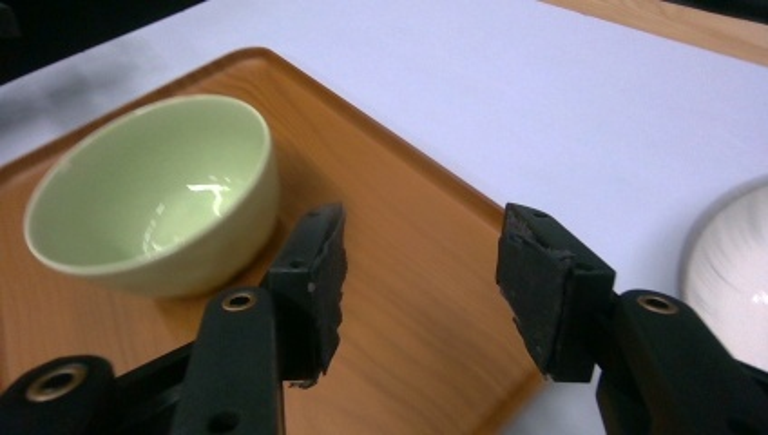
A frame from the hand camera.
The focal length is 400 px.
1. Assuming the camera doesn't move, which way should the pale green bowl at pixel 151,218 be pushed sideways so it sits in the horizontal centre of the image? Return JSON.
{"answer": "right"}
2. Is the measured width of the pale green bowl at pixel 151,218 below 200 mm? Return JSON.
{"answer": true}
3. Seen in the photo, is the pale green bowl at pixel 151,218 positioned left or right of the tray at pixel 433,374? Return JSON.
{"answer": "left"}
